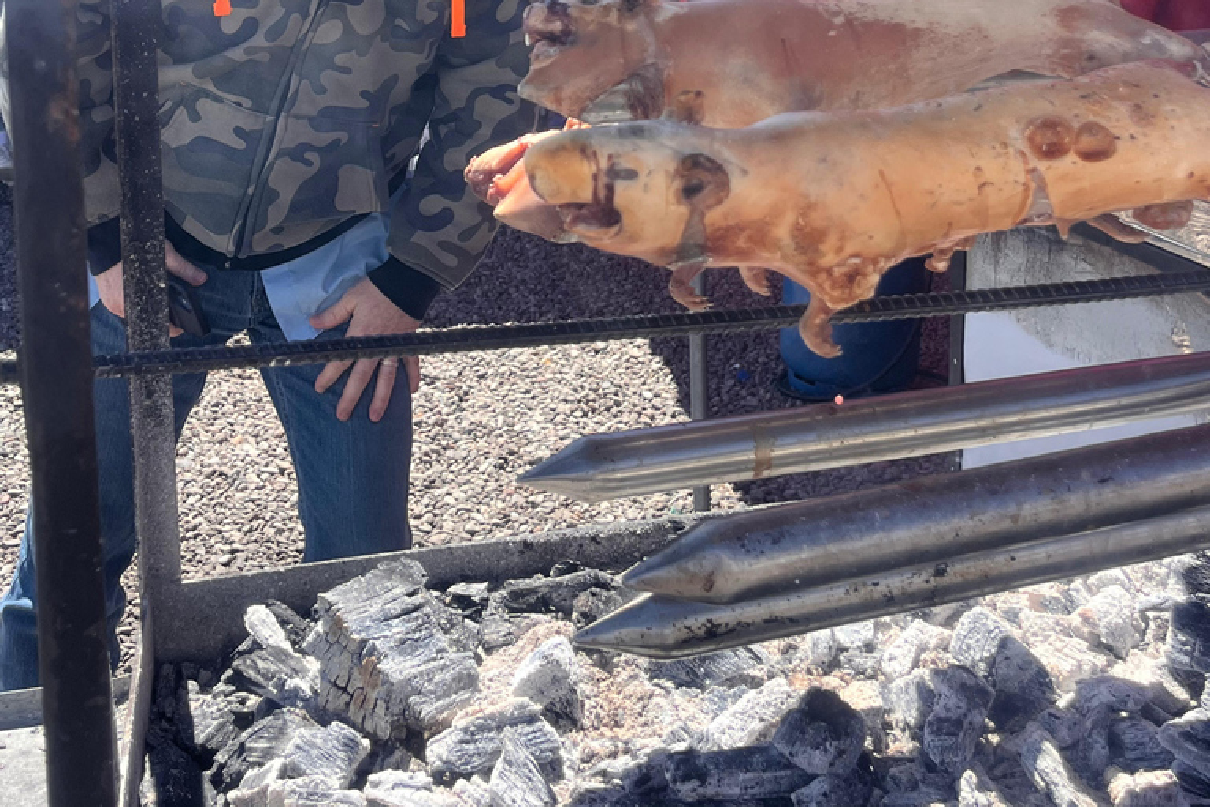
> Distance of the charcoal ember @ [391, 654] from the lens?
1.623 metres
